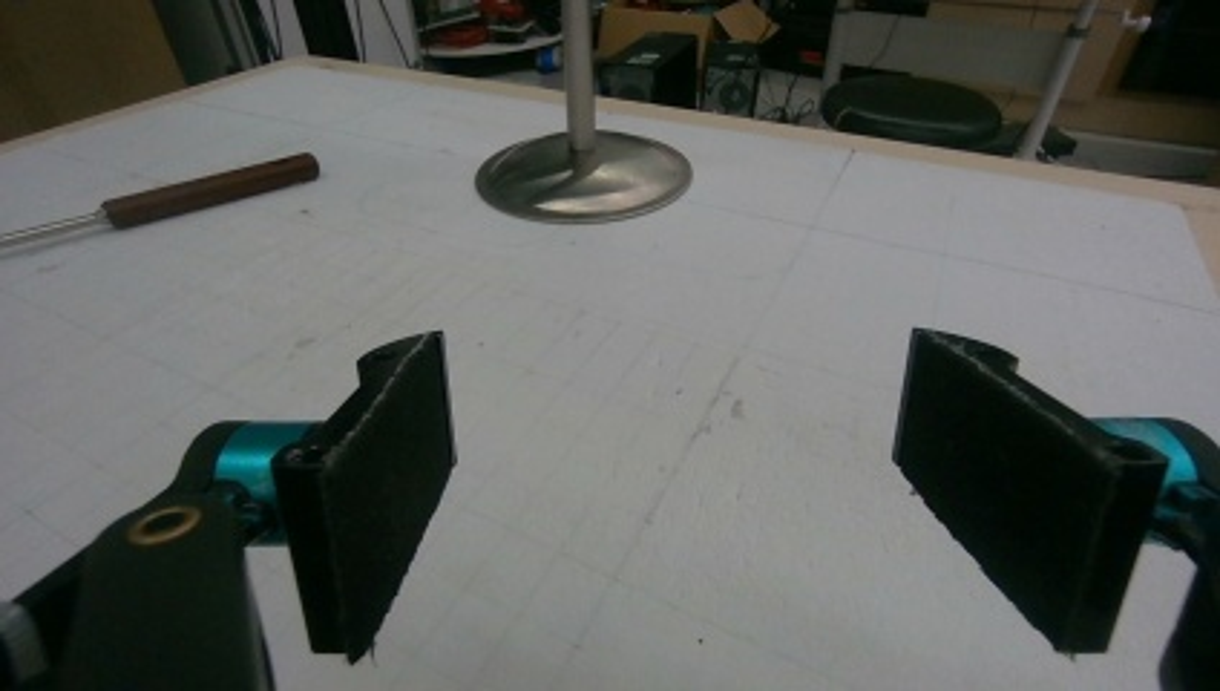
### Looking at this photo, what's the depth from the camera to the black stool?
Around 112.0 centimeters

